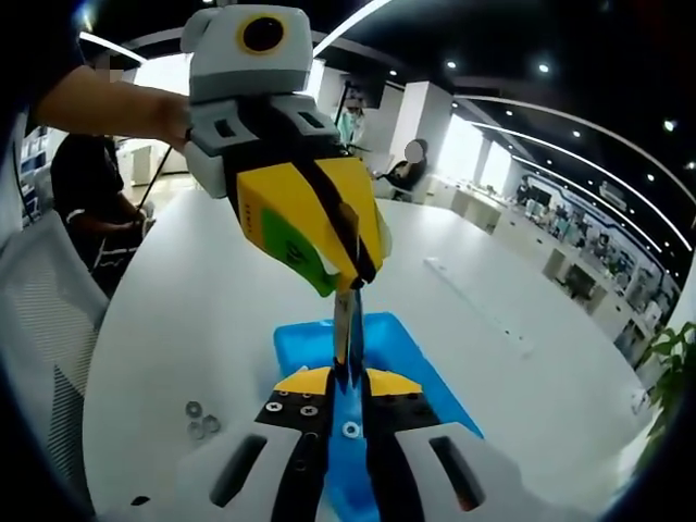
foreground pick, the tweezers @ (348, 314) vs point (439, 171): The tweezers @ (348, 314).
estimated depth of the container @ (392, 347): 0.2 m.
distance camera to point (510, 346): 0.3 m.
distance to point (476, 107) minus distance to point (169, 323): 3.1 m.
